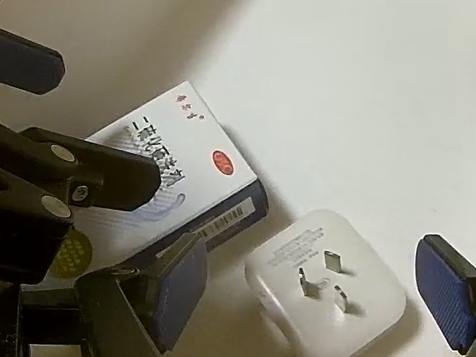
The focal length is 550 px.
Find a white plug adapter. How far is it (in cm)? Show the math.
Position in the image: (316, 277)
Endpoints: (275, 323), (374, 251)
Span in the image = √((374 − 275)² + (323 − 251)²) = 122 px
Physical span ≈ 4.9 cm
Distance = focal length × physical span ÷ span in the image = 550 × 4.9 ÷ 122 = 22.1 cm
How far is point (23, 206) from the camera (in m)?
0.093
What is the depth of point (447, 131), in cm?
27.9
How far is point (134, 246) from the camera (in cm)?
20.9
